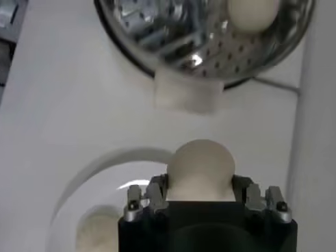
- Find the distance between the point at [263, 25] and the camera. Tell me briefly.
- Approximately 12.4in.
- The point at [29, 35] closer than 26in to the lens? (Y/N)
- Y
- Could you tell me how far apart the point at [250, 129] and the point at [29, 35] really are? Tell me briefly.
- I'd say 18.8in.
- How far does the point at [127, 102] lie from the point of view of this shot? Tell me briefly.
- It's about 17.8in away.
